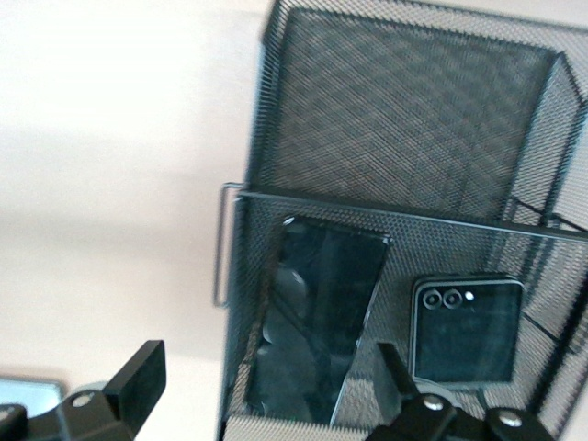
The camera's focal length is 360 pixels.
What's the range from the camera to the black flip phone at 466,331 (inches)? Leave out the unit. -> 9.6
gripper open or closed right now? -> open
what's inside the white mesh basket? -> the mesh basket is black, with phones inside
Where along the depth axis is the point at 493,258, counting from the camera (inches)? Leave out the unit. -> 9.7
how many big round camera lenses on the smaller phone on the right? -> There are two big round lenses on it.
